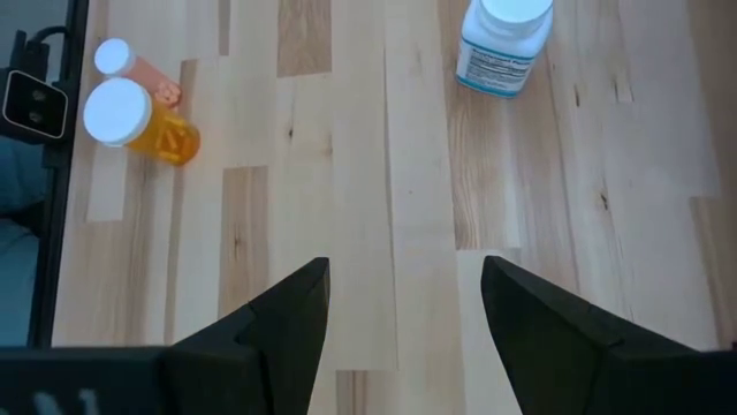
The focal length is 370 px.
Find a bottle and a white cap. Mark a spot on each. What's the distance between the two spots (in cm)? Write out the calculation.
Bottle: pixel (508, 24), depth: about 20.0 cm
White cap: pixel (116, 115), depth: about 24.2 cm
Gap in the image plane: about 24.4 cm
Depth gap = 24.2 - 20.0 = 4.2 cm
Distance = sqrt(gap in the image plane^2 + depth gap^2) = sqrt(24.4^2 + 4.2^2) = 24.8 cm
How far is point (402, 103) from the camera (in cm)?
28.7
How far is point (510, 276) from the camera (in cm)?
8.8
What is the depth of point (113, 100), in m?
0.24
